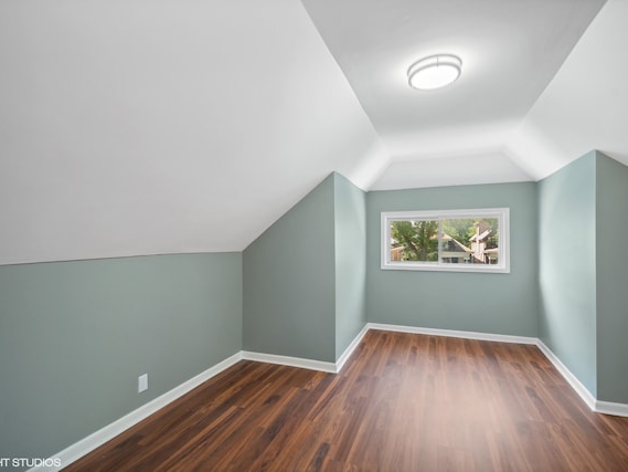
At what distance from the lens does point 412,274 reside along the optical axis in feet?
13.6

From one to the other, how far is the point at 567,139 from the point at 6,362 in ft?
13.4

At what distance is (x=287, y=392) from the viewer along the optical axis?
2.59 m

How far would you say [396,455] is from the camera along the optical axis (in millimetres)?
1802

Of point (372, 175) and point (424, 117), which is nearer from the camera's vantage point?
point (424, 117)

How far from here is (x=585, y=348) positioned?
2336 mm

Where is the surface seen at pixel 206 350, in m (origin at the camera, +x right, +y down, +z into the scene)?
(-1.05, 1.13, 2.88)

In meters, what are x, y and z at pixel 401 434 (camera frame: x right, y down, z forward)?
(0.62, 1.39, 1.99)

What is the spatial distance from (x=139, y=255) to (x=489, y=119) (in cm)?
326

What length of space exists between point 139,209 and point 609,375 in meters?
3.60

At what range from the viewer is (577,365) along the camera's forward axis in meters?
2.48

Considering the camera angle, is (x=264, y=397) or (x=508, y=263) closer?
(x=264, y=397)

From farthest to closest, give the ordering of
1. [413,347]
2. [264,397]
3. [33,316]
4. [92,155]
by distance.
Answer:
[413,347] → [264,397] → [33,316] → [92,155]

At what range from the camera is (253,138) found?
1894 millimetres

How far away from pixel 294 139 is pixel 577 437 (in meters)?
2.89

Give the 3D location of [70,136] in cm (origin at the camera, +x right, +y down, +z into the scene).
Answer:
(-100, -41, 121)

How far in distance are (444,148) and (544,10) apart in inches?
82.9

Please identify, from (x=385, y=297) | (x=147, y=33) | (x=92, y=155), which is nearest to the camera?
(x=147, y=33)

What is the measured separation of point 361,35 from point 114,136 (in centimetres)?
136

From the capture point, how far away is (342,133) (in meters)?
2.56

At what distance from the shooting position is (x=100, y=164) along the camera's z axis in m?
1.40

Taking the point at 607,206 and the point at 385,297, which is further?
the point at 385,297

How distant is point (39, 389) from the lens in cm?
168
